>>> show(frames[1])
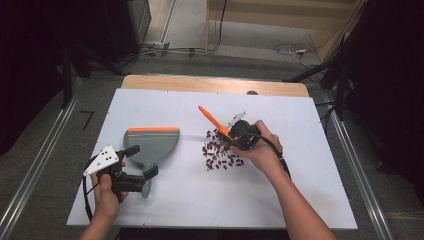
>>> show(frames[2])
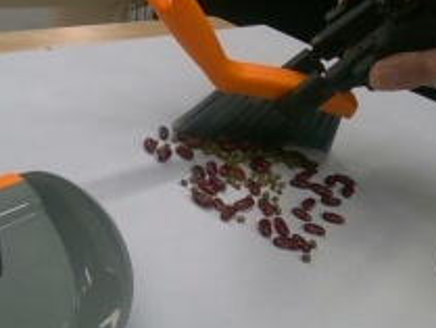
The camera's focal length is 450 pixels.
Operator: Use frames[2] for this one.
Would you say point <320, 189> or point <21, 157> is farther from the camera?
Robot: point <320, 189>
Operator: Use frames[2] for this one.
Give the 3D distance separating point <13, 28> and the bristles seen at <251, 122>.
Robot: 146.2 cm
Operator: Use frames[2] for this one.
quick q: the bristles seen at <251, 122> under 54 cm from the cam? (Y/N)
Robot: Y
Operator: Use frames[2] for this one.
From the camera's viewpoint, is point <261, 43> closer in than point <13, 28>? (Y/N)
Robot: Y
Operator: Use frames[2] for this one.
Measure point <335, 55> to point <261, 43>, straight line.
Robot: 31.4 cm
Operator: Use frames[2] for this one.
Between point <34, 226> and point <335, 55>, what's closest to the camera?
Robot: point <34, 226>
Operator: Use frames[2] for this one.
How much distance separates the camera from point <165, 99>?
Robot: 42.0 cm
